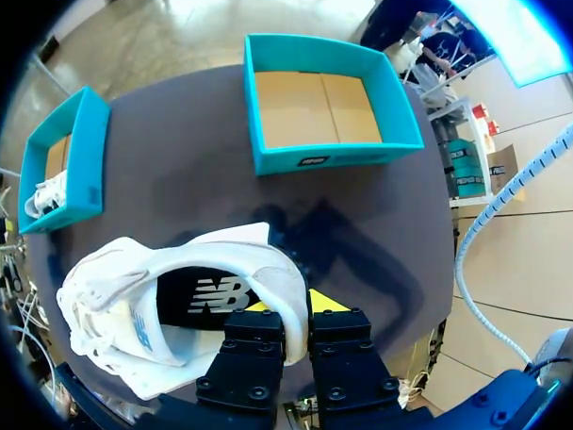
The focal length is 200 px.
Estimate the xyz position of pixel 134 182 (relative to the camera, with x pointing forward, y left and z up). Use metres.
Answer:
(0.357, 0.355, 0.076)

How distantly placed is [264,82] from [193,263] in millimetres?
489

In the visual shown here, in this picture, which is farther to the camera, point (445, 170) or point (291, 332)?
point (445, 170)

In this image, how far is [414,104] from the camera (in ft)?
1.82

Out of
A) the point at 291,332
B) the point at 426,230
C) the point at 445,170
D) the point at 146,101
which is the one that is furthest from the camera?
the point at 445,170

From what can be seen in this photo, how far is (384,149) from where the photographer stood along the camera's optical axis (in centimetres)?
34.9

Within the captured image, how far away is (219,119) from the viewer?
0.41 meters

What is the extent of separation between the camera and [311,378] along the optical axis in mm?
417

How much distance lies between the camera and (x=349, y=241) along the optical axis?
0.46m

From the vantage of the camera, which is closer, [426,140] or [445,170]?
[426,140]

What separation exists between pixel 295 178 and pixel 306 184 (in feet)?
0.10

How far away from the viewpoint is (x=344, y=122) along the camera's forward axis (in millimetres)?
468

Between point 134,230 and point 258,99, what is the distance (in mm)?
423

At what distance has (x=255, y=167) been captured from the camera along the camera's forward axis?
40.2 centimetres

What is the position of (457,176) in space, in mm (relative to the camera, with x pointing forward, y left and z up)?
(1113, -1342, 312)

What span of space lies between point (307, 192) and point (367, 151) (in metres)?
0.16

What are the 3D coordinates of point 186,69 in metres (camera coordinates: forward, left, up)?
(1.110, 0.821, 1.153)

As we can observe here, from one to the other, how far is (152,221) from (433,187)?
824mm

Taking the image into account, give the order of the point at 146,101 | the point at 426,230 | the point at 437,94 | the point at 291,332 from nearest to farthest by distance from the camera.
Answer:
the point at 291,332 → the point at 146,101 → the point at 426,230 → the point at 437,94

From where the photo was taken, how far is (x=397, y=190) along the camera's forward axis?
50.0 centimetres

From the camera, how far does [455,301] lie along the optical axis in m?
1.34

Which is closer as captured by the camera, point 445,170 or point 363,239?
point 363,239

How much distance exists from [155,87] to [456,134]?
83.24 inches
